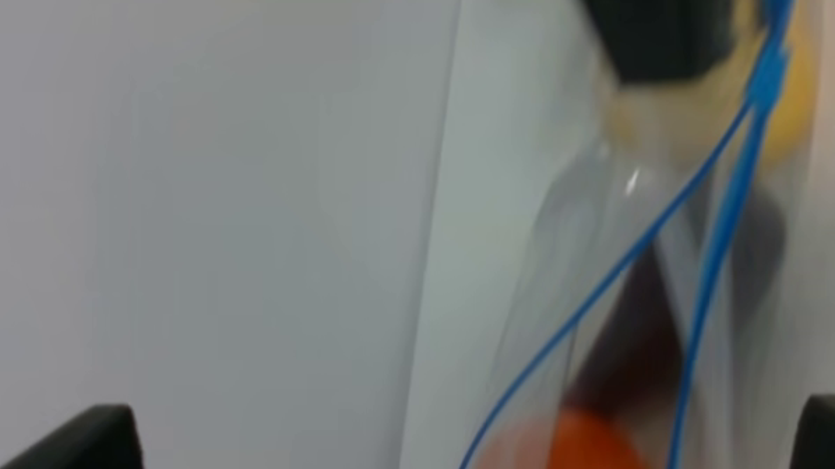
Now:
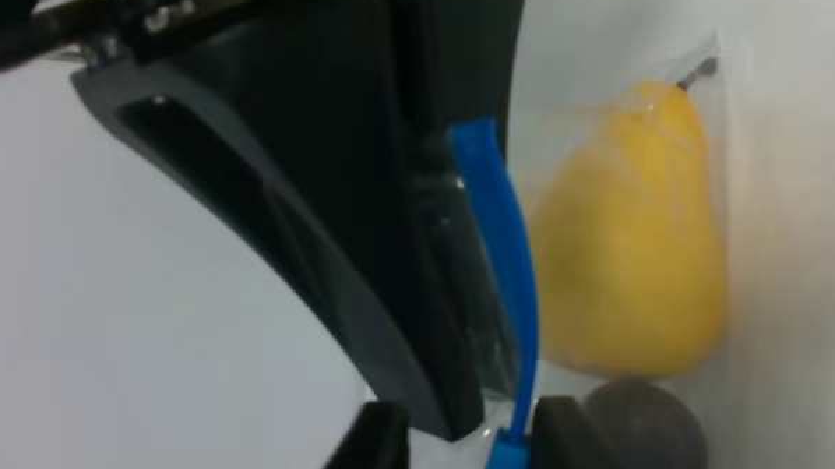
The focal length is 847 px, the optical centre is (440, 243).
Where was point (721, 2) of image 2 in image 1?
out of view
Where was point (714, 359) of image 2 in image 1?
[797, 177]
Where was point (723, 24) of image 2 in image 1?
out of view
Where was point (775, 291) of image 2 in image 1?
out of view
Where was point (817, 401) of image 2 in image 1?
out of view
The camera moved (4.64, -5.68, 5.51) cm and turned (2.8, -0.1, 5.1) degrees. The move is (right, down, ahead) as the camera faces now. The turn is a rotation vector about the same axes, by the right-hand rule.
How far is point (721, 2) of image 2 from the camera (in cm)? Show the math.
In image 1: out of view, so can't triangulate
Depth by eye ≈ 27.5 cm
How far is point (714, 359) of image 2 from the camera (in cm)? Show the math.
In image 1: (797, 177)
Lens distortion: small
Without the rotation = (797, 177) rotated by (-2.8, 0.1, -5.1) degrees = (792, 187)
Shift in y = 187 − 359 = -172 px
Pixels from centre = 187 − 243 = -56 px
Depth = (focal length × move down − pixels from centre × move ahead) ÷ shift = (847 × (-5.68) − (-56) × 5.51) ÷ (-172) = (-4810.96 − (-308.56)) ÷ (-172) = -4502.4 ÷ (-172) = 26.2 cm
